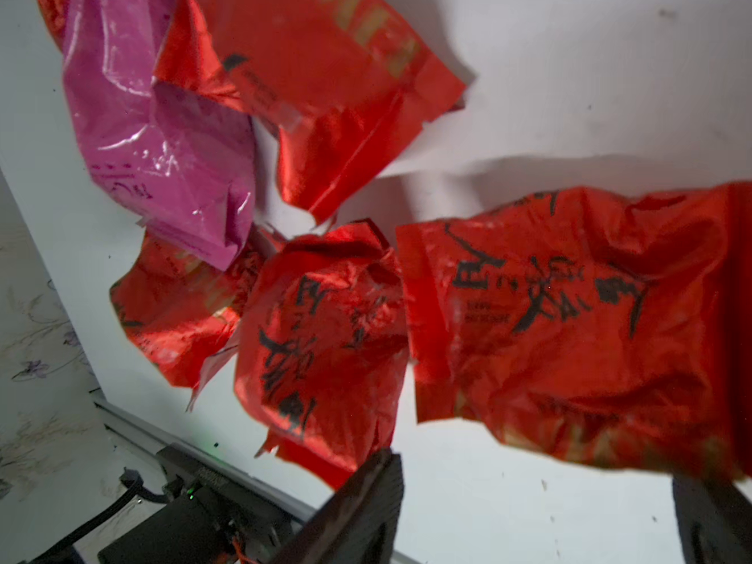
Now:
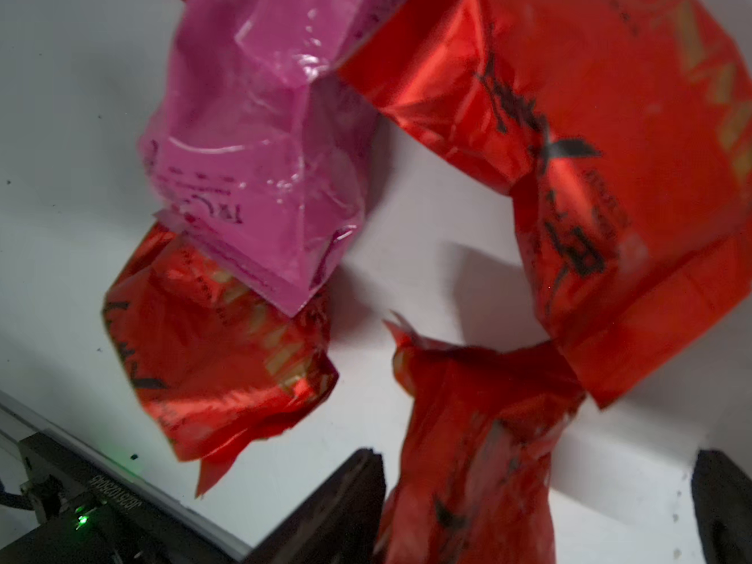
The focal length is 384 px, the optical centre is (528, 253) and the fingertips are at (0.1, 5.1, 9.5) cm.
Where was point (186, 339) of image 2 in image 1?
[158, 296]
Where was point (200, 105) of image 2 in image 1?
[93, 119]
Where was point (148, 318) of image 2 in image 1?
[134, 287]
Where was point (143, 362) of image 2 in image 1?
[128, 312]
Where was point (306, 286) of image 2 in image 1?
[222, 243]
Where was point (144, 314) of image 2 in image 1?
[132, 286]
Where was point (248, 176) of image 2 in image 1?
[138, 160]
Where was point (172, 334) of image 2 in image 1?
[149, 295]
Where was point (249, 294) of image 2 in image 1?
[200, 263]
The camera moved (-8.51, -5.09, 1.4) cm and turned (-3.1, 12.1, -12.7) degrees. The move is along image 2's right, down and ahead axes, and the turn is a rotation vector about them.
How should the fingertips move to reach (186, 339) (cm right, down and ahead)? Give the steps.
In image 1: (158, 296)
Lens distortion: small
Without the rotation = (158, 296) rotated by (3.1, -12.1, 12.7) degrees = (-41, 168)
Parallax in x = -41 - 186 = -227 px
Pixels from centre = -41 - 528 = -569 px
Depth = (focal length * move right - pixels from centre * move ahead) / parallax = (384 * (-8.51) - (-569) * 1.4) / (-227) = (-3267.84 - (-796.6)) / (-227) = -2471.24 / (-227) = 10.9 cm
Right of the camera ≈ -9.8 cm
Down from the camera ≈ 2.3 cm
From the fingertips = (right, down, depth) - fingertips = (-9.8, 2.3, 10.9) - (0.1, 5.1, 9.5) = (-9.9, -2.8, 1.4) cm
Between the fingers? no
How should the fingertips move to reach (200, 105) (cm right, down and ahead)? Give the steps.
In image 1: (93, 119)
Lens distortion: small
Without the rotation = (93, 119) rotated by (3.1, -12.1, 12.7) degrees = (-111, -96)
Parallax in x = -111 - 200 = -311 px
Pixels from centre = -111 - 528 = -639 px
Depth = (focal length * move right - pixels from centre * move ahead) / parallax = (384 * (-8.51) - (-639) * 1.4) / (-311) = (-3267.84 - (-894.6)) / (-311) = -2373.24 / (-311) = 7.6 cm
Right of the camera ≈ -6.6 cm
Down from the camera ≈ -2.8 cm
From the fingertips = (right, down, depth) - fingertips = (-6.6, -2.8, 7.6) - (0.1, 5.1, 9.5) = (-6.7, -7.9, -1.9) cm
Between the fingers? no
